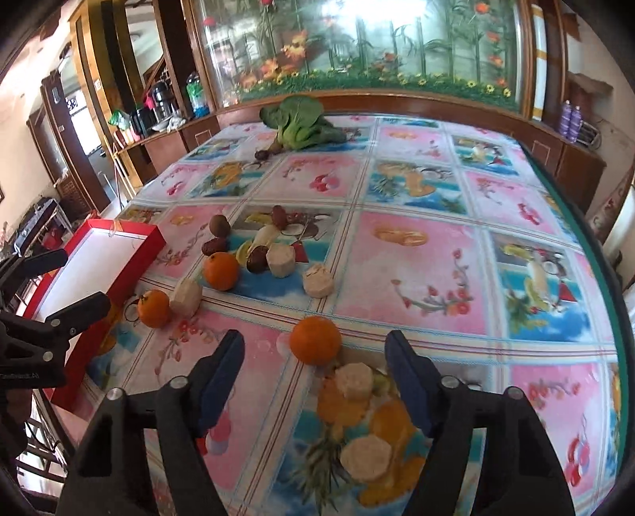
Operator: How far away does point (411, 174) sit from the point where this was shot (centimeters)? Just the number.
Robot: 29.4
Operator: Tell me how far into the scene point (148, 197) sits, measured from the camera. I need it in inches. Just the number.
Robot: 14.5
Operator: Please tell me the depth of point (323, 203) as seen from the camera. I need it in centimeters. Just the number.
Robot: 26.8
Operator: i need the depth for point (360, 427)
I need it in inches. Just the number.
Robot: 4.7
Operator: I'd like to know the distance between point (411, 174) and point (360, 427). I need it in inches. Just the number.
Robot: 11.8
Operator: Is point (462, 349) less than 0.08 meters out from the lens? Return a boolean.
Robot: False
